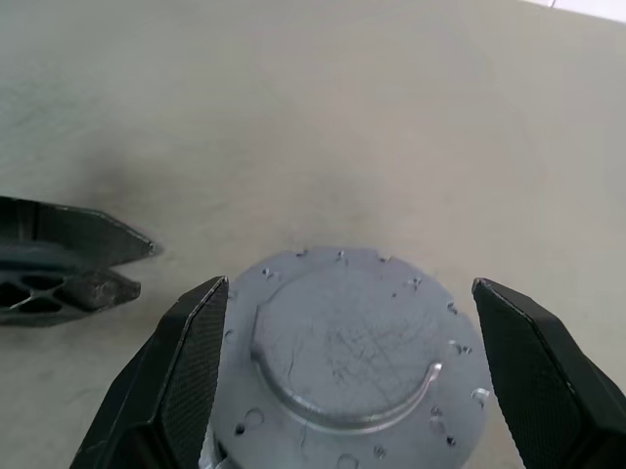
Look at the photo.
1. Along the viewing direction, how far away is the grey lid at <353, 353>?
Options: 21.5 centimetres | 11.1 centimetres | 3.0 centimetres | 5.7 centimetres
11.1 centimetres
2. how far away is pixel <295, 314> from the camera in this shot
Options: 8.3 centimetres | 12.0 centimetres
12.0 centimetres
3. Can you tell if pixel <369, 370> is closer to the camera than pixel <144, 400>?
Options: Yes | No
No
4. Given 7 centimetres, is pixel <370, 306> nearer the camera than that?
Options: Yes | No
No
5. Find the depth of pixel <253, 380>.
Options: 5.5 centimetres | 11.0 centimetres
11.0 centimetres
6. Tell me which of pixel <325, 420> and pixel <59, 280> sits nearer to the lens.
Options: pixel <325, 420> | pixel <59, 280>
pixel <325, 420>
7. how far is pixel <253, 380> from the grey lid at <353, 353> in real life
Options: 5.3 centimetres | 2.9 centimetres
2.9 centimetres
